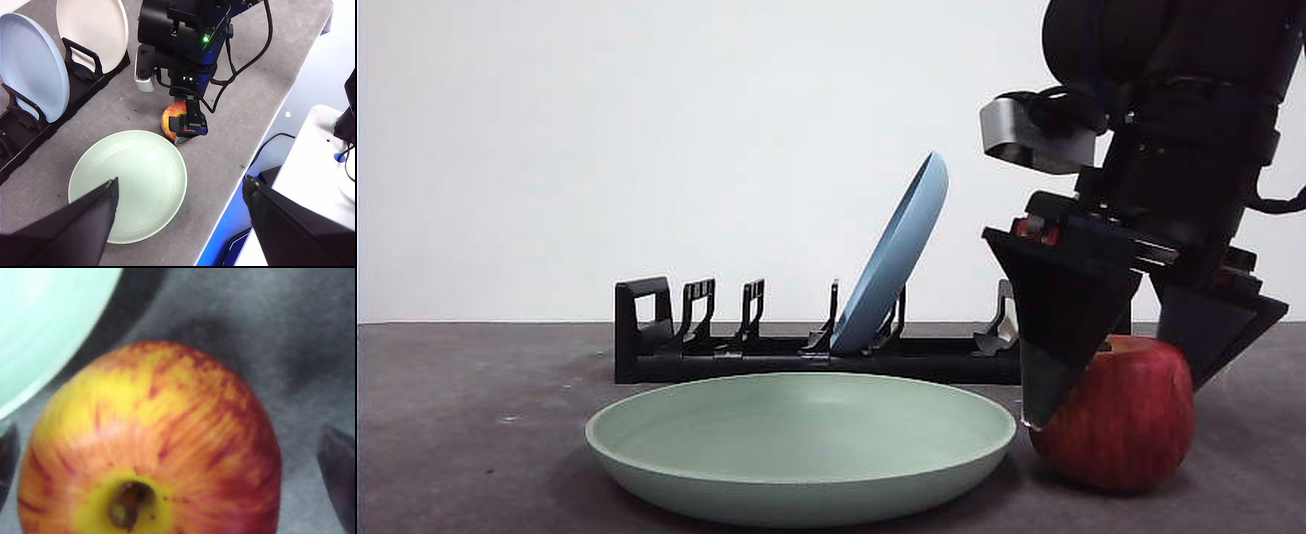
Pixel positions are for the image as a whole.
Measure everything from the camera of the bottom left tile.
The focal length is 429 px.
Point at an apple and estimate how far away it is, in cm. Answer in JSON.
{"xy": [149, 458], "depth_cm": 9.5}
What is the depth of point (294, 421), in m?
0.16
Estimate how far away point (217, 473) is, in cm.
9.4
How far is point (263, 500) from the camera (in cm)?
9.7
